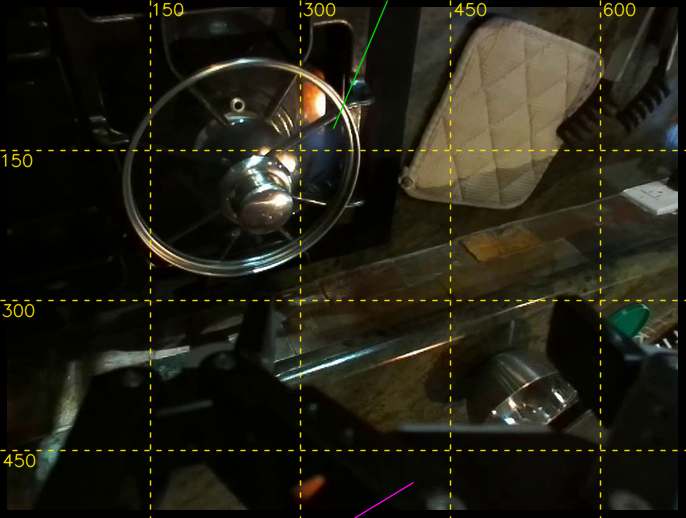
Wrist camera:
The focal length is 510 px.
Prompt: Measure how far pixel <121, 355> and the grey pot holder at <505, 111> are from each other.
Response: About 47.5cm, straight-line.

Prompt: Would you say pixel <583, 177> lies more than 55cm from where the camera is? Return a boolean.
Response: true

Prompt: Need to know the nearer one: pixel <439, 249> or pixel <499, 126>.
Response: It looks like pixel <499, 126> is nearer.

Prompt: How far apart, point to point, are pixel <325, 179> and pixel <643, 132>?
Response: My estimate is 48.5cm.

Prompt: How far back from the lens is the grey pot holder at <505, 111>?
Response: About 55.8cm.

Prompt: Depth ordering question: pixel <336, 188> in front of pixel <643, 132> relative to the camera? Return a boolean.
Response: true

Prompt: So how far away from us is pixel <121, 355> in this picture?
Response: Looks like 51.0cm.

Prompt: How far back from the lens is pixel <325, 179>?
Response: Roughly 45.8cm.

